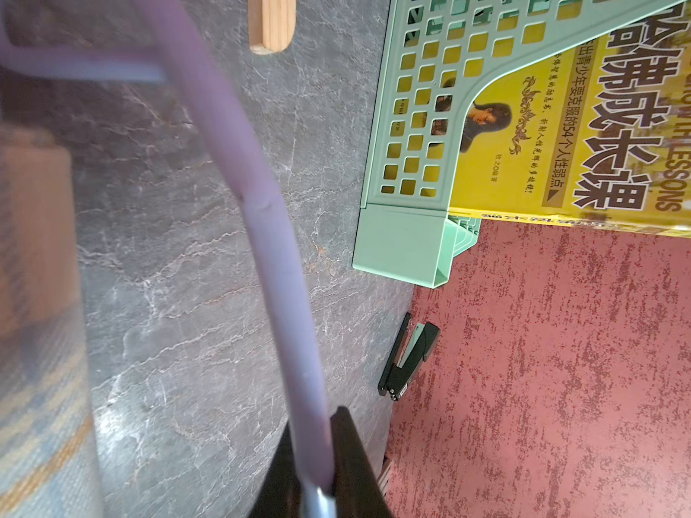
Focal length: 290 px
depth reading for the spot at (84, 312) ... 11.4 centimetres.
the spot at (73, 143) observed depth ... 10.2 centimetres.
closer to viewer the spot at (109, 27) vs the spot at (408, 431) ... The spot at (109, 27).
